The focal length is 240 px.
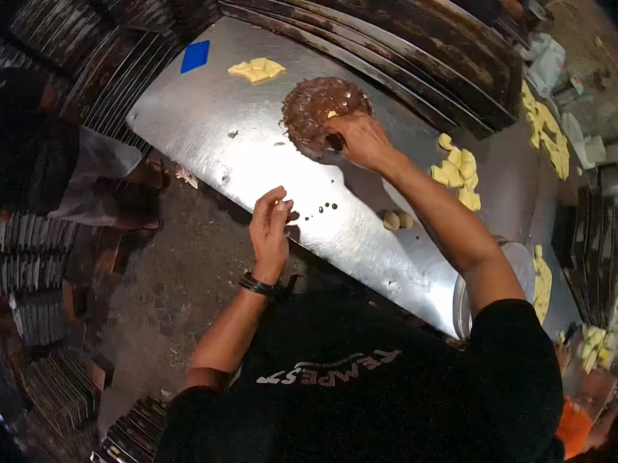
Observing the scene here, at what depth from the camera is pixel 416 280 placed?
490 millimetres

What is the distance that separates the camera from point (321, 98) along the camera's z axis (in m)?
0.431

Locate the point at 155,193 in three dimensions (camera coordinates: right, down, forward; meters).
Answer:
(-0.921, -0.221, 1.202)

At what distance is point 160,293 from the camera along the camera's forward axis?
1170mm

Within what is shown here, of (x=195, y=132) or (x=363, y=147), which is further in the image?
(x=195, y=132)

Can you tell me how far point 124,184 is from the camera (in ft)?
3.437

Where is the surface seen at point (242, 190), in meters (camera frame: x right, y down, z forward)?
(-0.138, -0.084, 0.477)

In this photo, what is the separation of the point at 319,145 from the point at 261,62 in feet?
0.990

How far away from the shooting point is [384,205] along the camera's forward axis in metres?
0.479

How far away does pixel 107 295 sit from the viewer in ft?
3.629

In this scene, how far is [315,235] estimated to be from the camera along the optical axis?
48.4 centimetres

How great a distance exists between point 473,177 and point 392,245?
0.288m

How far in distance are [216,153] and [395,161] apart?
1.234 feet

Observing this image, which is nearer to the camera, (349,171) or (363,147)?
(363,147)

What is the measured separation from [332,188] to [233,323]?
1.060ft

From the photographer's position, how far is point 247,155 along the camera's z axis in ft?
1.583

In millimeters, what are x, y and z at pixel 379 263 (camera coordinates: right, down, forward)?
(148, 69, 486)

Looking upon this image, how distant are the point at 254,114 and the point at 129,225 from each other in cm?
115.0

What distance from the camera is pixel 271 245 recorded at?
33.6 cm

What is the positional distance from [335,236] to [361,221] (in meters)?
0.062
